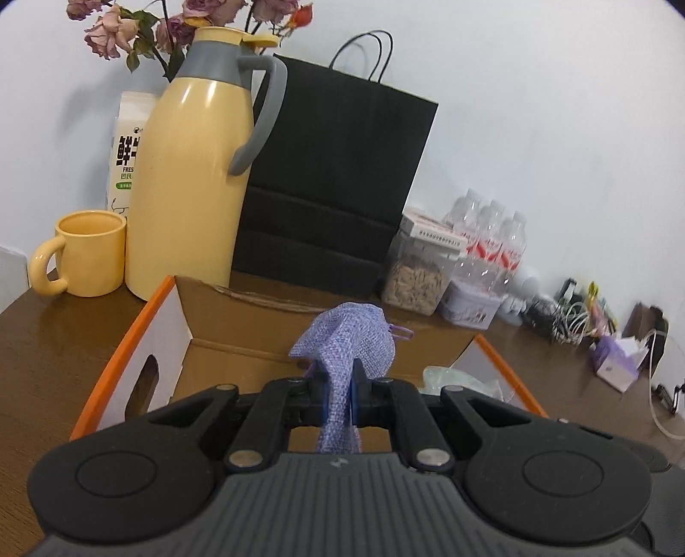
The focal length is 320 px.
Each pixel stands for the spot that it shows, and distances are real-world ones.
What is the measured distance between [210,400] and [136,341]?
0.131 metres

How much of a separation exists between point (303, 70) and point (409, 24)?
250 millimetres

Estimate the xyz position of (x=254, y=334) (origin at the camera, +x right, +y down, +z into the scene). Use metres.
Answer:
(-0.083, 0.046, 0.296)

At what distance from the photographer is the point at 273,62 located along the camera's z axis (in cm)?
24.4

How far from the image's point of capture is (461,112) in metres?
0.511

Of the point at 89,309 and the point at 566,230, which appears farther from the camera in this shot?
the point at 566,230

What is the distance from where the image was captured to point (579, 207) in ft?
2.032

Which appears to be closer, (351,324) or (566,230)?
(351,324)

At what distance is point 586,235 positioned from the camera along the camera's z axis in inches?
25.77

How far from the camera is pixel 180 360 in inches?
9.86

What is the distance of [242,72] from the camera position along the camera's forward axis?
268 mm

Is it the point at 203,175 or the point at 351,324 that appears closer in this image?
the point at 351,324

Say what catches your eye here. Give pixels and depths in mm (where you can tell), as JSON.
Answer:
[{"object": "black paper bag", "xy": [338, 180], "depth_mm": 444}, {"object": "yellow thermos jug", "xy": [192, 172], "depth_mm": 278}, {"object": "purple pouch", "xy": [347, 338]}, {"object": "yellow mug", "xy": [87, 253], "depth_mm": 266}, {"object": "open cardboard box", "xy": [257, 317], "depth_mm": 289}, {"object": "brown wood-grain counter", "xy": [64, 343]}]

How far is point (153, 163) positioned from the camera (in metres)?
0.267

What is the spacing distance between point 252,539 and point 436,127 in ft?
2.031

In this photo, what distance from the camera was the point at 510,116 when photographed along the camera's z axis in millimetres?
518

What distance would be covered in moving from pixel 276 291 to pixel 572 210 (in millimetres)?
710

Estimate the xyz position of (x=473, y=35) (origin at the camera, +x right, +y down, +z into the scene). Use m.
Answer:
(0.258, -0.487, 0.437)
